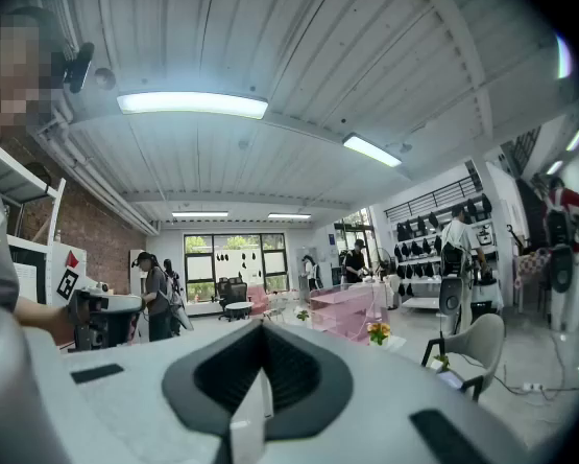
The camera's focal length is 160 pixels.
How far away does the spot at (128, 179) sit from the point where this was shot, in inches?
71.1 in

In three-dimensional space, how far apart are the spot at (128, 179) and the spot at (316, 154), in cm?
315.9 cm

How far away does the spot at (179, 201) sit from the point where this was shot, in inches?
101.8 in

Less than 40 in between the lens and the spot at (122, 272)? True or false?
false

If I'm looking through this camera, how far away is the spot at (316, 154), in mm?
2391 mm

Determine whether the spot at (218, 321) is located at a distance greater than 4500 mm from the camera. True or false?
false

